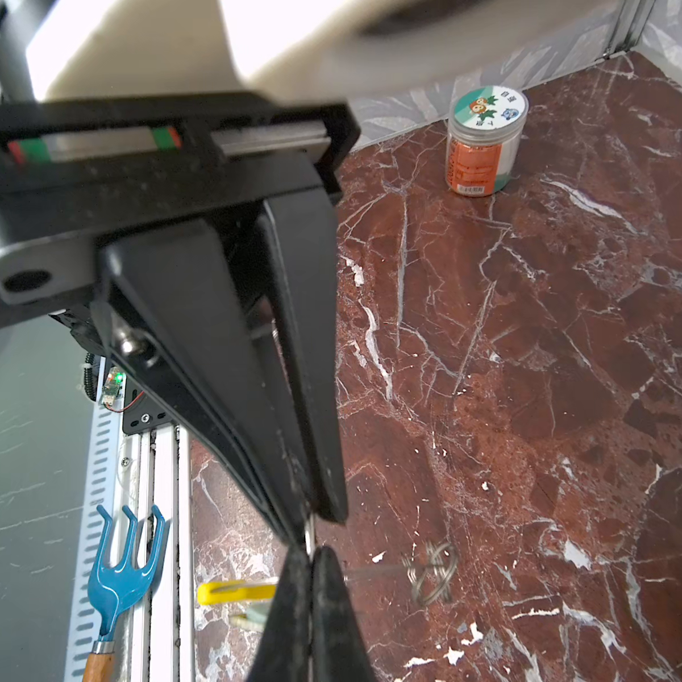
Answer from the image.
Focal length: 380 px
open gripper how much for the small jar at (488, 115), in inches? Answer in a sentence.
To grasp the small jar at (488, 115), the gripper must open about 3.2 in.

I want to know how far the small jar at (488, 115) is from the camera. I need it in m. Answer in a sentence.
The range from the camera to the small jar at (488, 115) is 0.439 m.

